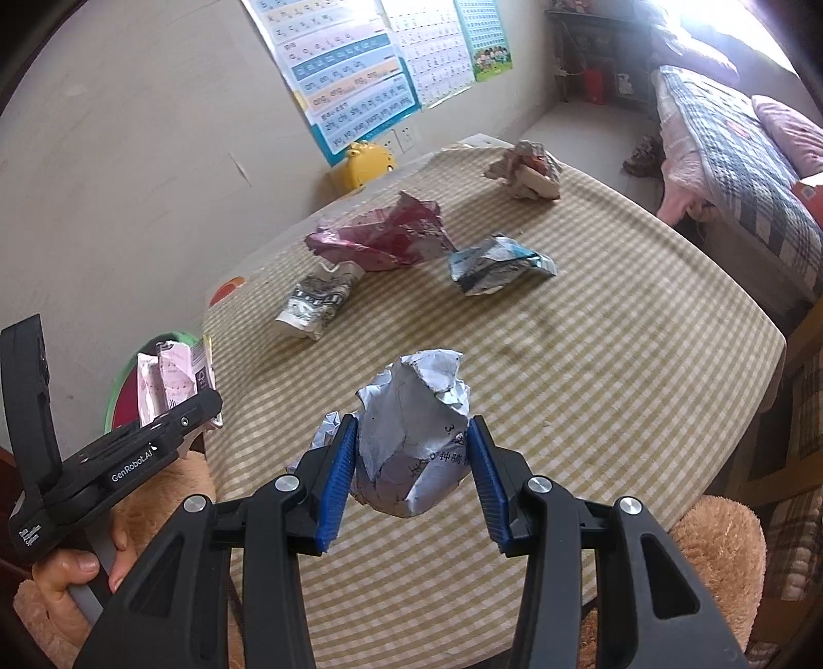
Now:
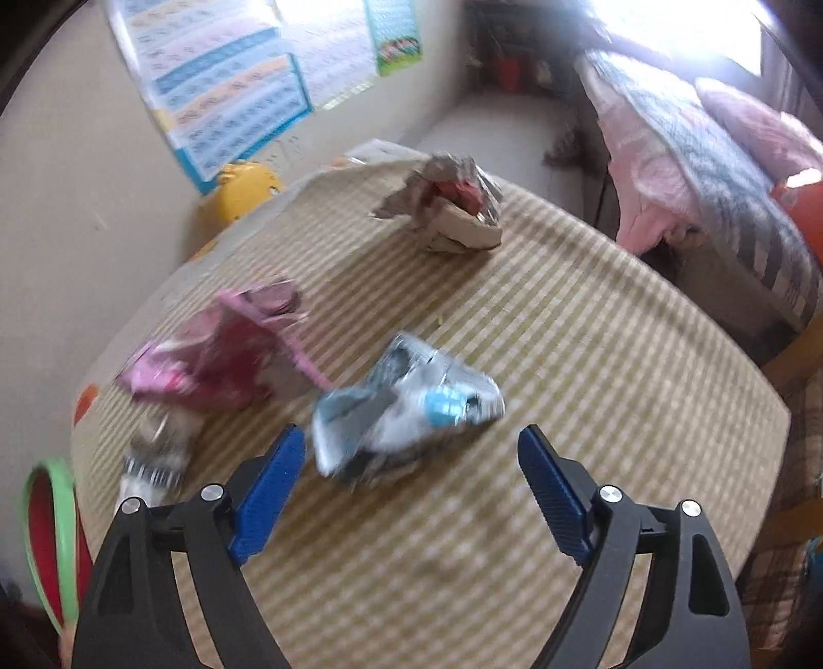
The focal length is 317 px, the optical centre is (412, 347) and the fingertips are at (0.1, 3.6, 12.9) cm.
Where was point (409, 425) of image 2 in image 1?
[503, 253]
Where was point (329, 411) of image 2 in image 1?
[457, 257]
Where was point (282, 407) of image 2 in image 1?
[422, 267]
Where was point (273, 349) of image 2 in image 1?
[426, 229]
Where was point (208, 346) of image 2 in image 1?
[379, 226]
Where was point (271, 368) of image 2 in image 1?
[421, 241]
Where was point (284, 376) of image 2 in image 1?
[429, 245]
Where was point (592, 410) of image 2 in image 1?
[611, 282]
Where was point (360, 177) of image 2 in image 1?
[471, 156]
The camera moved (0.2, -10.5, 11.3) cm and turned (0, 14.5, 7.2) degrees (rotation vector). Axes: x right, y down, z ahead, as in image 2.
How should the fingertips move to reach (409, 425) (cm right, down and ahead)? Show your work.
Match in image 1: (503, 253)
Lens distortion: too large to triangulate
Depth ≈ 12.0 cm
Right of the camera = (x - centre x) · depth / focal length = (409 - 412) · 12.0 / 317 = -0.1 cm
Down from the camera = (y - centre y) · depth / focal length = (425 - 347) · 12.0 / 317 = 3.0 cm
From the fingertips = (right, down, depth) - fingertips = (-0.1, 3.0, 12.0) - (0.1, 3.6, 12.9) = (-0.2, -0.6, -0.9) cm
Between the fingers? yes
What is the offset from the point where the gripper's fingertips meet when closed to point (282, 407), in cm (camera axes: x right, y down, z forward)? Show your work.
Match in image 1: (422, 267)
Lens distortion: small
Without the rotation = (422, 267) rotated by (0, -14.5, -7.2) degrees = (330, 269)
Disparity in y = 269 - 407 = -138 px
Pixels from centre = 269 - 347 = -78 px
Depth = (focal length · move down - pixels from centre · move ahead) / disparity = (317 · (-10.5) - (-78) · 11.3) / (-138) = (-3328.5 - (-881.4)) / (-138) = -2447.1 / (-138) = 17.7 cm
Right of the camera ≈ -7.9 cm
Down from the camera ≈ 3.6 cm
From the fingertips = (right, down, depth) - fingertips = (-7.9, 3.6, 17.7) - (0.1, 3.6, 12.9) = (-8.0, 0.0, 4.8) cm
Between the fingers? no
